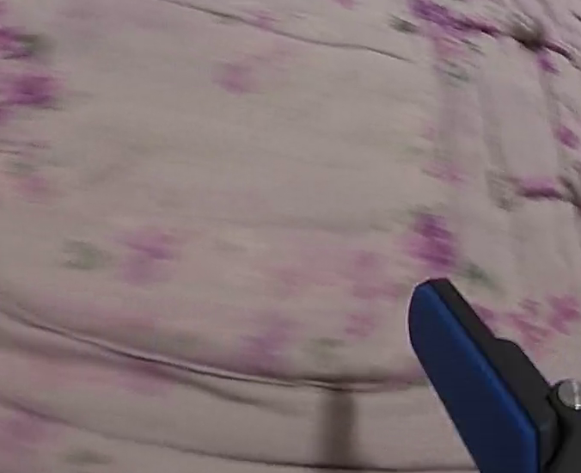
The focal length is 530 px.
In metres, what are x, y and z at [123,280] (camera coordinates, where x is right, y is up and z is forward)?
(-0.050, -0.014, 0.155)

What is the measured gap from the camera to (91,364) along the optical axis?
0.14 meters

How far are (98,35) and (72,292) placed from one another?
0.384ft

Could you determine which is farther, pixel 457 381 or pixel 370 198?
pixel 370 198

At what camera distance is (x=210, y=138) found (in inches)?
7.61

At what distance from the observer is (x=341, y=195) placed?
19.3 cm

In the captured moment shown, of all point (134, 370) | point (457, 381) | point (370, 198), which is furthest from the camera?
point (370, 198)

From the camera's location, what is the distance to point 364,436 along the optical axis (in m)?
0.15

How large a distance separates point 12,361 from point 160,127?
10.1 cm

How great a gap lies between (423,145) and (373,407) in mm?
113

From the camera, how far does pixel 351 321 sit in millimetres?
167

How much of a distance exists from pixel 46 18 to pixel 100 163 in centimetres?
8.2

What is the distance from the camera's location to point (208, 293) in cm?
16.0

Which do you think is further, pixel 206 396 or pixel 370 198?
pixel 370 198

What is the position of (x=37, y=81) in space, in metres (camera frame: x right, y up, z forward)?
(-0.098, 0.059, 0.184)

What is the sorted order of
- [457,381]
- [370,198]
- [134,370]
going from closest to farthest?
1. [457,381]
2. [134,370]
3. [370,198]

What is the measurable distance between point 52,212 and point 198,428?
83mm

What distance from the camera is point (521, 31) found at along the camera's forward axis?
12.04 inches

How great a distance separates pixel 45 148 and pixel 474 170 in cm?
17.5

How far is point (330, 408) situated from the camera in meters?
0.15

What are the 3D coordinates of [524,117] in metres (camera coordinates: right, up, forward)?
(0.124, 0.056, 0.254)

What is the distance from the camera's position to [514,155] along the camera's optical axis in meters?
0.23
